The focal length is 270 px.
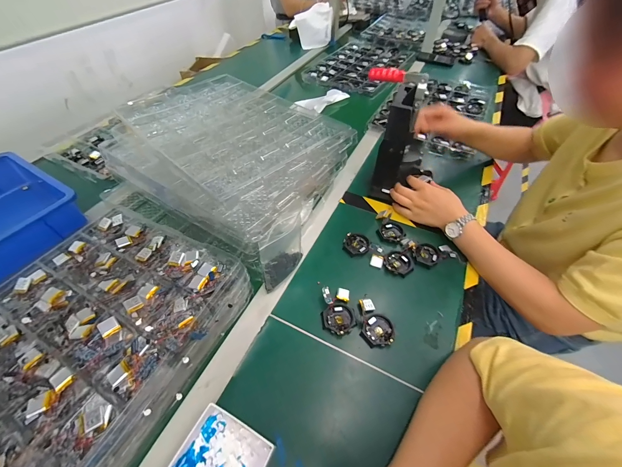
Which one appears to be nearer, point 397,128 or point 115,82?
point 397,128

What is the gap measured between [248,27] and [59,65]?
4.088 ft

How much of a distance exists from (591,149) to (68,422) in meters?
0.88

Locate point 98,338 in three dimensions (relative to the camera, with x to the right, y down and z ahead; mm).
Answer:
(-278, 137, 356)

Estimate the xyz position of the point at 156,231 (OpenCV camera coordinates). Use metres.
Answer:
(-0.268, -0.003, 0.473)

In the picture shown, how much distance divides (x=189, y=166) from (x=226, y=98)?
28.9 centimetres

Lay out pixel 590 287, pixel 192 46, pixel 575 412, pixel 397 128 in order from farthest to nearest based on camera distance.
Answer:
1. pixel 192 46
2. pixel 397 128
3. pixel 590 287
4. pixel 575 412

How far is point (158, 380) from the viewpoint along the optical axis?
338 mm

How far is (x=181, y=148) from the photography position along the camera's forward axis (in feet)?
1.69

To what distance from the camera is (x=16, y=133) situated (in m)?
1.40

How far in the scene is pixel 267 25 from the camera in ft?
6.86

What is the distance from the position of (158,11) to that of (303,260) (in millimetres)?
2132

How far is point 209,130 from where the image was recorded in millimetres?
571

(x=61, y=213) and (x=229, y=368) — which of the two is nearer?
(x=229, y=368)

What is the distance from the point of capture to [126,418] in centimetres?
30.5

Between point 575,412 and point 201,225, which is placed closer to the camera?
point 575,412

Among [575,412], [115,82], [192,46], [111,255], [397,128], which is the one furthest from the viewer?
[192,46]

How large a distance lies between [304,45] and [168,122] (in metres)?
0.93

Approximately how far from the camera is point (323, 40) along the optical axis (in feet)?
4.02

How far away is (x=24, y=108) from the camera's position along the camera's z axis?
138.4 centimetres

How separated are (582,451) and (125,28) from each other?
2.40m

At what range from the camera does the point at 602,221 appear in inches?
16.23

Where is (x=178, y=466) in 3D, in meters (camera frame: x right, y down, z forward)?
(-0.159, 0.278, 0.325)
